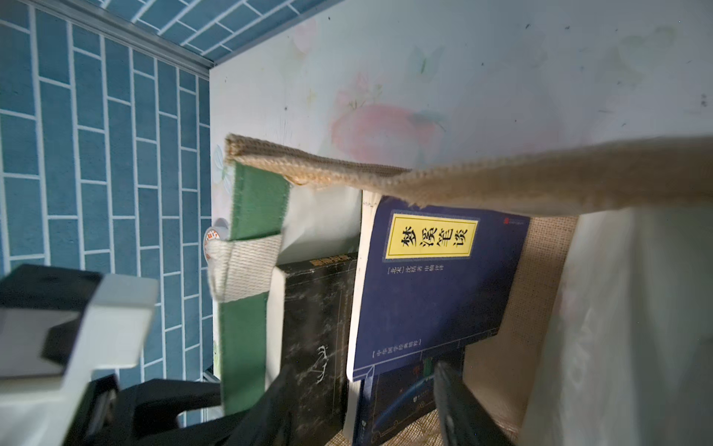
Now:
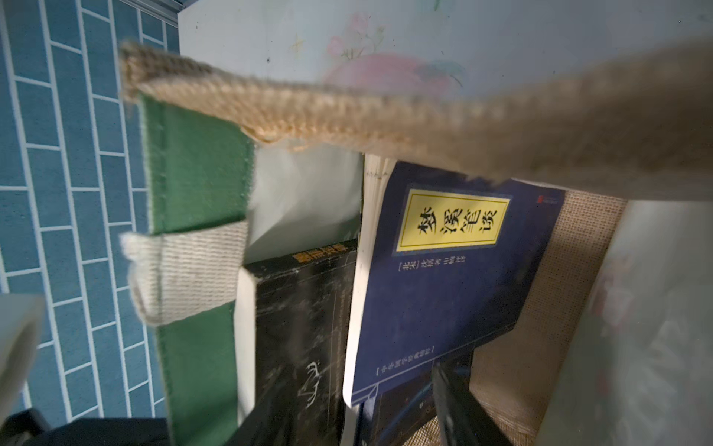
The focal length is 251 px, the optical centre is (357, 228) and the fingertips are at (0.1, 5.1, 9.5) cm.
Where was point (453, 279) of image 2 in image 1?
[433, 283]
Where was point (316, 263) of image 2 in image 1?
[326, 267]
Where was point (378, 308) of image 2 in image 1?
[372, 302]
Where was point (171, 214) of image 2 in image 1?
[240, 228]
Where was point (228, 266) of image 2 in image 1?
[266, 265]
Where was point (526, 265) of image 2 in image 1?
[500, 276]
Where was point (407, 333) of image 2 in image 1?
[397, 325]
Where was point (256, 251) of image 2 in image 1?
[285, 256]
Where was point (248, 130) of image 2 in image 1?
[288, 178]
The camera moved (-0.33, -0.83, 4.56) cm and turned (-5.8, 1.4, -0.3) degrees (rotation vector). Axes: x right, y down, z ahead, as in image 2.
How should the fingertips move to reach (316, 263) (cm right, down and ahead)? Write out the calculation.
Same point in image 1: (326, 267)
Lens distortion: small
With the camera's turn undone = (326, 267) rotated by (5.8, -1.4, 0.3) degrees = (320, 241)
Disparity in y = 241 - 263 = -22 px
Pixels from centre = 241 - 228 = 13 px
Depth = (focal length · move down - pixels from centre · move ahead) / disparity = (251 · (-0.83) - 13 · 4.56) / (-22) = (-208.33 - 59.28) / (-22) = -267.61 / (-22) = 12.2 cm
Right of the camera = (x - centre x) · depth / focal length = (316 - 357) · 12.2 / 251 = -2.0 cm
Down from the camera = (y - centre y) · depth / focal length = (263 - 228) · 12.2 / 251 = 1.7 cm
Offset = (right, down, depth) - fingertips = (-2.0, 1.7, 12.2) - (0.1, 5.1, 9.5) = (-2.1, -3.4, 2.7) cm
Is that point where the fingertips would close? no
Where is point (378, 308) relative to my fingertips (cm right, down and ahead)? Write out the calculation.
Same point in image 1: (372, 302)
Lens distortion: small
With the camera's turn undone = (372, 302) rotated by (5.8, -1.4, 0.3) degrees = (365, 275)
Disparity in y = 275 - 308 = -33 px
Pixels from centre = 275 - 228 = 47 px
Depth = (focal length · move down - pixels from centre · move ahead) / disparity = (251 · (-0.83) - 47 · 4.56) / (-33) = (-208.33 - 214.32) / (-33) = -422.65 / (-33) = 12.8 cm
Right of the camera ≈ 1.1 cm
Down from the camera ≈ 3.8 cm
Offset = (right, down, depth) - fingertips = (1.1, 3.8, 12.8) - (0.1, 5.1, 9.5) = (1.0, -1.3, 3.3) cm
Is that point where the fingertips would close? no
